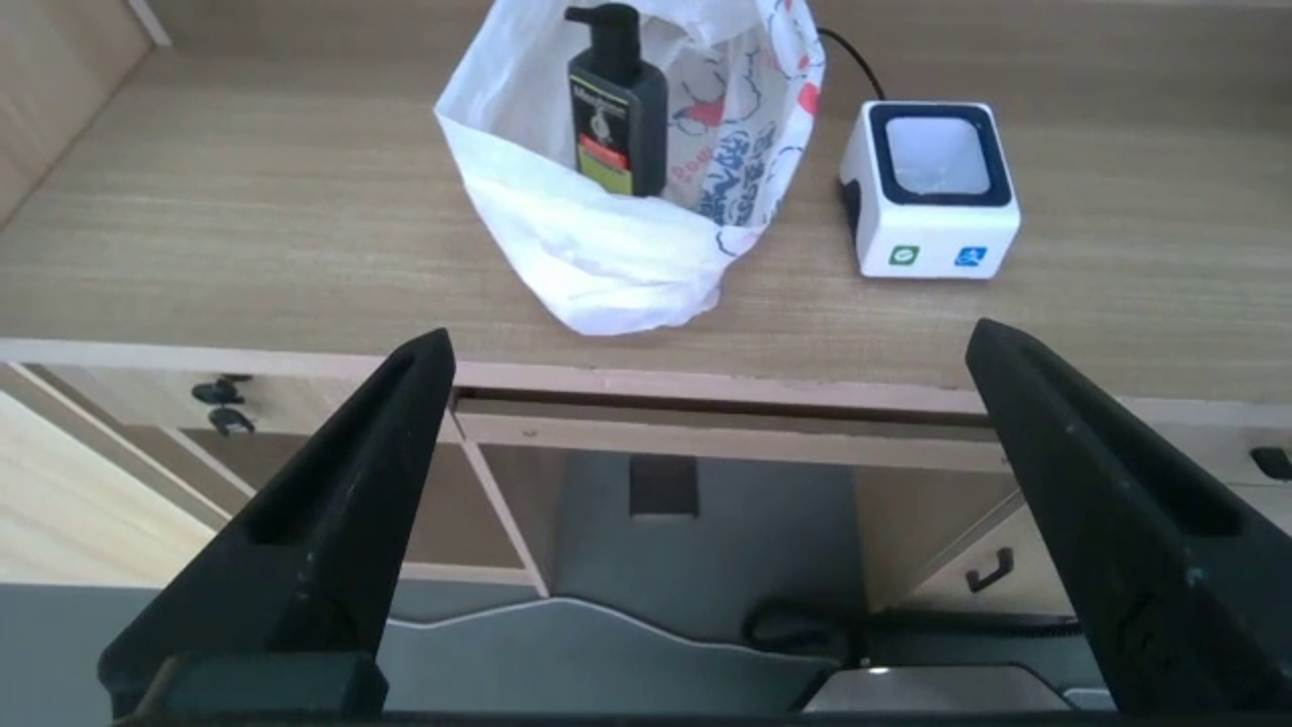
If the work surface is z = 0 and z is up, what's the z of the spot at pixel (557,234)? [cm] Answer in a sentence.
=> It's 6.6cm up.
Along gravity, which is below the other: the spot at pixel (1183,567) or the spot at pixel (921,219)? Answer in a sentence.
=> It's the spot at pixel (921,219).
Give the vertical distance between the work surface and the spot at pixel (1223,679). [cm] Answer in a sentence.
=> It's 27.3cm up.
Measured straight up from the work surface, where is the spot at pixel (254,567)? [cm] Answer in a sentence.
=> Its height is 26.9cm.
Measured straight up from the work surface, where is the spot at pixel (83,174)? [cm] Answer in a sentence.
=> Its height is 0.0cm.
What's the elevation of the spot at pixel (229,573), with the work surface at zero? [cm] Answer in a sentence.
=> Its height is 26.9cm.
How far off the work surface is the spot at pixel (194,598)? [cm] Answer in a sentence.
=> It's 27.1cm up.
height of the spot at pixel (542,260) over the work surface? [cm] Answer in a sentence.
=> Its height is 5.0cm.
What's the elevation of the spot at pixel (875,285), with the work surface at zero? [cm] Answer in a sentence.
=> Its height is 0.0cm.
